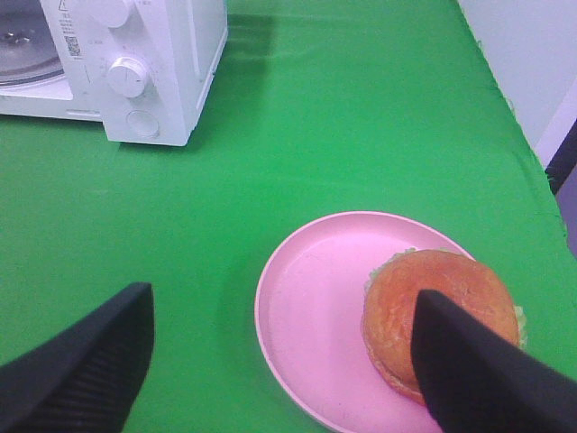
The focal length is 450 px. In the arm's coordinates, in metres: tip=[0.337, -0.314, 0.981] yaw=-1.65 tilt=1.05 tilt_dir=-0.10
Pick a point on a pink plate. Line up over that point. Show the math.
Pink plate: pixel (307, 315)
Going straight down, the gripper lands: below the image
Offset right in the image ≈ 0.033 m
Offset up in the image ≈ 0.113 m
Image right, in the arm's axes = (cos(yaw), sin(yaw)) = (cos(-1.65), sin(-1.65)) = (-0.079, -0.997)
Image up, in the arm's axes = (-sin(yaw), cos(yaw)) = (0.997, -0.079)
Move = offset right × image right + offset up × image up = 0.033 × (-0.079, -0.997) + 0.113 × (0.997, -0.079) = (0.110, -0.042) m
Target = tip + move = (0.337, -0.314) + (0.110, -0.042) = (0.447, -0.356) m
Distance to move = √(0.110² + (-0.042)²) = 0.118 m
Lined up to begin with (within 0.02 m)? 0.118 ≥ 0.02, so no
